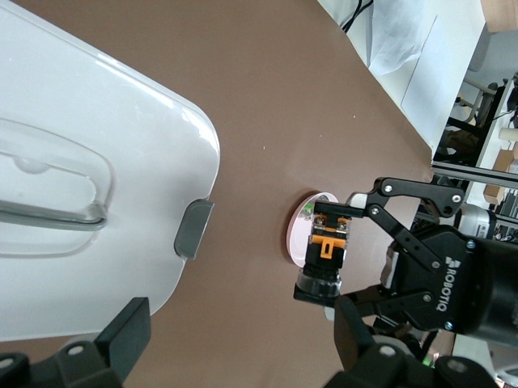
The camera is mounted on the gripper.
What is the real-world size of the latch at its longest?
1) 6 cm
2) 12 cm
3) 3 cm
1
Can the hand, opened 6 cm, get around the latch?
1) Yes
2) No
1
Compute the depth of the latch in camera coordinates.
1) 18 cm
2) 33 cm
2
